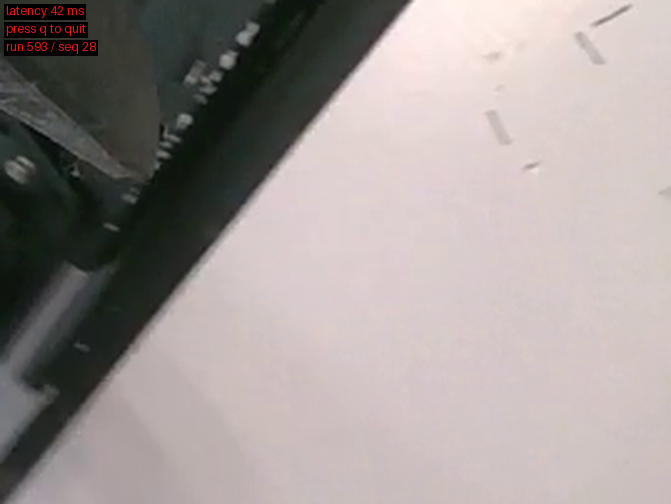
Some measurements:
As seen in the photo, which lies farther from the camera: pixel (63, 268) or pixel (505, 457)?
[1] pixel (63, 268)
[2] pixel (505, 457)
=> [1] pixel (63, 268)
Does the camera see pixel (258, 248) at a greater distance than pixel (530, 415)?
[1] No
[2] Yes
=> [2] Yes
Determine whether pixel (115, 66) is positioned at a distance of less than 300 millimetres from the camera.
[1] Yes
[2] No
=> [1] Yes
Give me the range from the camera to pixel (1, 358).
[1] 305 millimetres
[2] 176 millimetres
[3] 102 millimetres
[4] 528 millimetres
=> [4] 528 millimetres
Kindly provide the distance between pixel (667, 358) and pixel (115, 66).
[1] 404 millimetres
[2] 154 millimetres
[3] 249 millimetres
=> [3] 249 millimetres
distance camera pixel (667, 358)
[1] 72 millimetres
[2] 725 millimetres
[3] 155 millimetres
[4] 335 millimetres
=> [4] 335 millimetres
